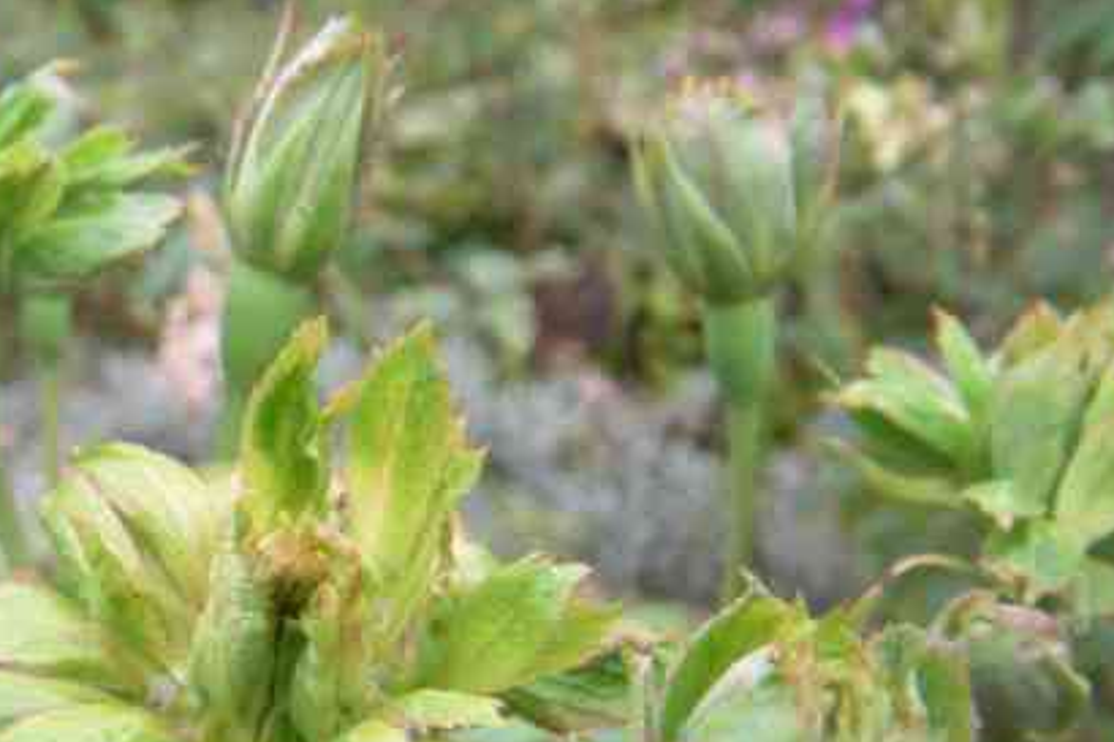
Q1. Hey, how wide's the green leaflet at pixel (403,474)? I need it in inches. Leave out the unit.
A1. 0.3

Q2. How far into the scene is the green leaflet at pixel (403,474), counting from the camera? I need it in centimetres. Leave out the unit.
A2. 14.7

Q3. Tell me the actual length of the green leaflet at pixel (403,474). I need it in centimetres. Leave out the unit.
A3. 1.9

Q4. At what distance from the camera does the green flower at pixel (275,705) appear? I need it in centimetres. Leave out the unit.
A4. 14.7

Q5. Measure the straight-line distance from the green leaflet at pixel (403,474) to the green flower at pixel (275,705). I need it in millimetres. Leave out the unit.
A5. 15

